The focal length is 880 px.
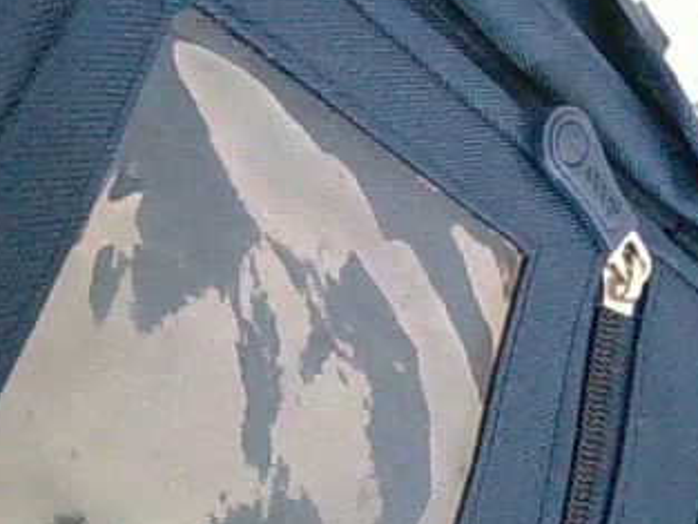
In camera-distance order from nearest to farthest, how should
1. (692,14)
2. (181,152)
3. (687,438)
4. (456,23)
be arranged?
(181,152), (456,23), (687,438), (692,14)

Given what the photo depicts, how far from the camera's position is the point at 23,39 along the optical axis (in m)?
0.113

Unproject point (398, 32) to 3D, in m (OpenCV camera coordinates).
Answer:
(0.009, -0.040, 0.155)

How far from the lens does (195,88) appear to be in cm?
12.9

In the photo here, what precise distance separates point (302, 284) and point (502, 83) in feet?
0.205

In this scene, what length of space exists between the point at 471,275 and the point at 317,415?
0.043 metres

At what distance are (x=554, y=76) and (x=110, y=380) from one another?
0.108 metres

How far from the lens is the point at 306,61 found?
0.142 m

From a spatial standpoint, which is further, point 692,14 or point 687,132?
point 692,14

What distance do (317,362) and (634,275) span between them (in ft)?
0.260

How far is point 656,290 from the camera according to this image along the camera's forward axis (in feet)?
0.630

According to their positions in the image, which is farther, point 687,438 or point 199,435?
point 687,438

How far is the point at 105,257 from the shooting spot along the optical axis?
0.118 metres

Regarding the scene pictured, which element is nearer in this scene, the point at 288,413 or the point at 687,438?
the point at 288,413

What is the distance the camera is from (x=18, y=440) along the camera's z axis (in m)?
0.107

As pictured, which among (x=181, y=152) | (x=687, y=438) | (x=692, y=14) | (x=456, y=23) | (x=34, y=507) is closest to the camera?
(x=34, y=507)

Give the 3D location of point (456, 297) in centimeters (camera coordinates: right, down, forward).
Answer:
(1.9, 0.7, 16.0)

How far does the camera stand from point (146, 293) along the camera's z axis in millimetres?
121

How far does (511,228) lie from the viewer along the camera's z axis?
0.553 feet

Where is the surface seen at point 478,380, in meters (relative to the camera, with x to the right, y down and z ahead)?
(0.024, 0.022, 0.160)

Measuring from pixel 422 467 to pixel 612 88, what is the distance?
0.306 feet

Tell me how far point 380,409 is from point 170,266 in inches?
1.75

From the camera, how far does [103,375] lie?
115 millimetres
